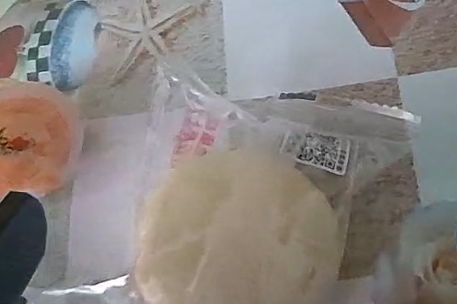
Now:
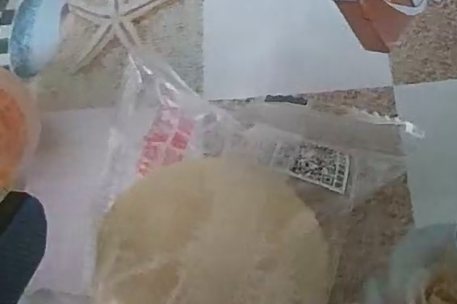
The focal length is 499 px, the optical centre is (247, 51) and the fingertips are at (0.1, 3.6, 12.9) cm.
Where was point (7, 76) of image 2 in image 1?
[50, 91]
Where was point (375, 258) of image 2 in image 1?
[385, 234]
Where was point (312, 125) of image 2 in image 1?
[320, 116]
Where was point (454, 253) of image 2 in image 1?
[456, 246]
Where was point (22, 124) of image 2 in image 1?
[66, 133]
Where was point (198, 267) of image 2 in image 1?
[221, 247]
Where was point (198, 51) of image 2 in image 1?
[220, 56]
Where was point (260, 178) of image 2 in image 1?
[273, 166]
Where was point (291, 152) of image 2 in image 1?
[298, 141]
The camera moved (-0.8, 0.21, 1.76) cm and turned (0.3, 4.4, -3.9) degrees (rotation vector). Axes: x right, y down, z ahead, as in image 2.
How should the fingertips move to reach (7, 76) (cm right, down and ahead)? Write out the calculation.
In image 1: (50, 91)
Lens distortion: too large to triangulate
Depth by eye ≈ 13.8 cm
Right of the camera ≈ -7.2 cm
Down from the camera ≈ 0.7 cm
Offset = (right, down, depth) - fingertips = (-7.2, 0.7, 13.8) - (0.1, 3.6, 12.9) = (-7.3, -2.9, 0.9) cm
Is that point where the fingertips would close? no
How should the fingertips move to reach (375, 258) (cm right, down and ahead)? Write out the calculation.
In image 1: (385, 234)
Lens distortion: large, but it mostly cancels out here
Without the rotation = (385, 234) rotated by (-0.3, -4.4, 3.9) degrees = (332, 241)
Shift in x = 332 - 375 = -43 px
Pixels from centre = 332 - 247 = 85 px
Depth = (focal length × move right - pixels from centre × move ahead) / shift = (499 × (-0.8) - 85 × 1.76) / (-43) = (-399.2 - 149.6) / (-43) = -548.8 / (-43) = 12.8 cm
Right of the camera ≈ 3.6 cm
Down from the camera ≈ 5.8 cm
Offset = (right, down, depth) - fingertips = (3.6, 5.8, 12.8) - (0.1, 3.6, 12.9) = (3.5, 2.2, -0.1) cm
Is that point where the fingertips would close? no
